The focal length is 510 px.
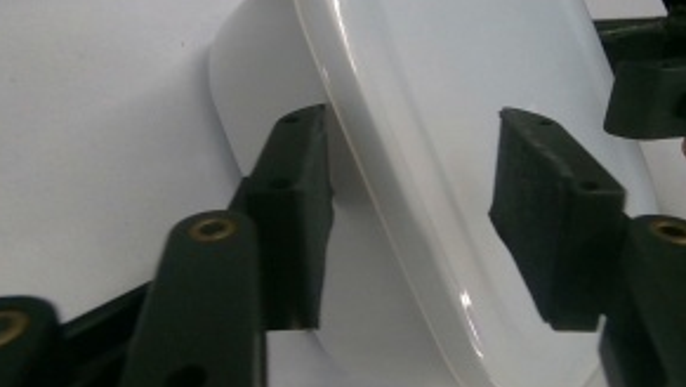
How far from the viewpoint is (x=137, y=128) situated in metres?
0.13

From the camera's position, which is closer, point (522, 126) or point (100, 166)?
point (522, 126)

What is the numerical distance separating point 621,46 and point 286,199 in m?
0.17

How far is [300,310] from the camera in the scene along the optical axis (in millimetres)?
80

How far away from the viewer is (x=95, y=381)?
64 mm

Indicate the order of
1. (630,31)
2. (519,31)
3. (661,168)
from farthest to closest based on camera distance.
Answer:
(661,168), (630,31), (519,31)

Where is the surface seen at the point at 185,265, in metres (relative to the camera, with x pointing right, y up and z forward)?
(-0.020, -0.009, 0.067)

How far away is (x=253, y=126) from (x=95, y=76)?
0.04 meters

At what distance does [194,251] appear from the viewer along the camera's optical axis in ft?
0.23

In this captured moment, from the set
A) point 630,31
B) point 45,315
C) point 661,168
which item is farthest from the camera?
point 661,168

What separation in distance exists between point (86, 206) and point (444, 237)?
82 millimetres

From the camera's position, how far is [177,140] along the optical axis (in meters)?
0.14

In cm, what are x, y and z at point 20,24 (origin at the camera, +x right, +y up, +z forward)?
(-7.5, 3.9, 12.1)

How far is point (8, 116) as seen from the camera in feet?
0.38

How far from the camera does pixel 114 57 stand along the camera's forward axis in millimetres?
133

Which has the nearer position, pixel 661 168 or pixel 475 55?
pixel 475 55

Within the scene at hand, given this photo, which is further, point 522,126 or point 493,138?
point 493,138

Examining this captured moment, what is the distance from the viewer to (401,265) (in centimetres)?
10.3

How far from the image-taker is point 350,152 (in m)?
0.10

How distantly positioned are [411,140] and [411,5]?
0.03 meters

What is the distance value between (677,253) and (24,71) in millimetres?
133

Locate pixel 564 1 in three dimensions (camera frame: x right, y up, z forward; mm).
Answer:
(71, 62, 155)

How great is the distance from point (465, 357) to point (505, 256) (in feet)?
0.07
